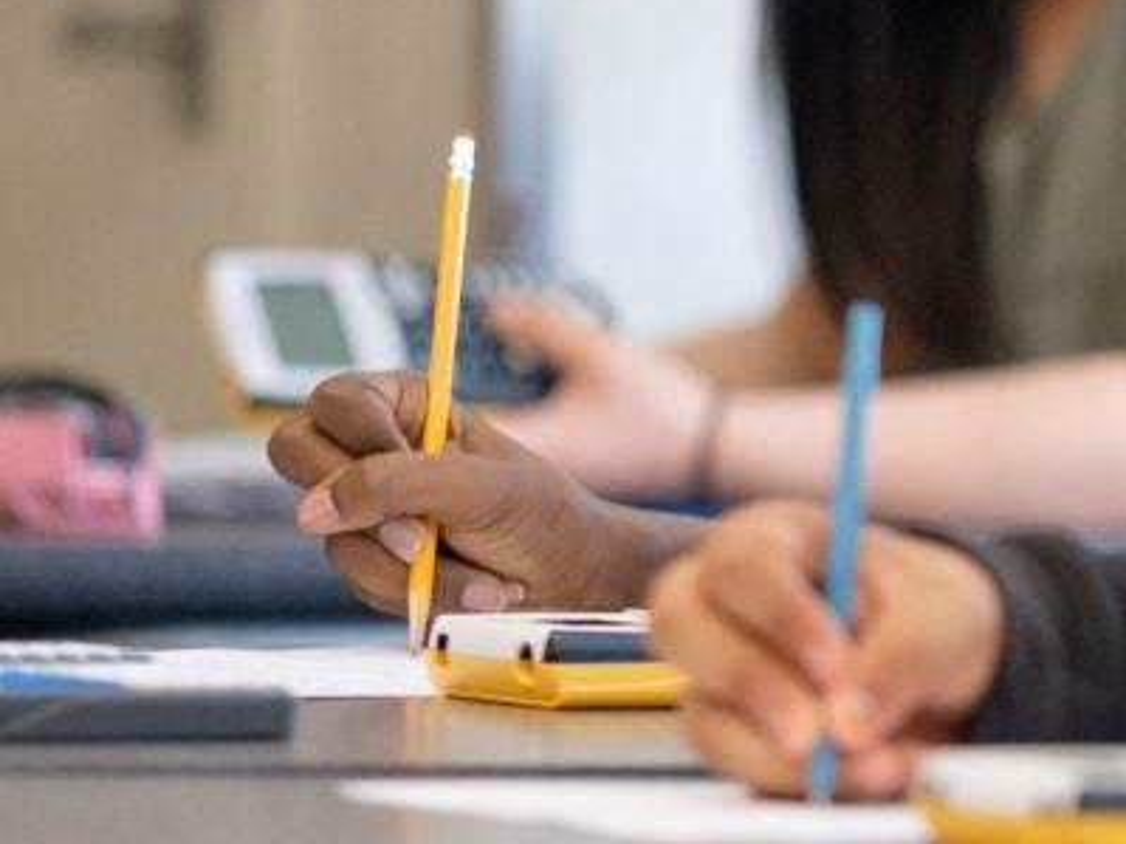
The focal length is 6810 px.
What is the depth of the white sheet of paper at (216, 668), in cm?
221.8
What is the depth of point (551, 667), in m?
2.128
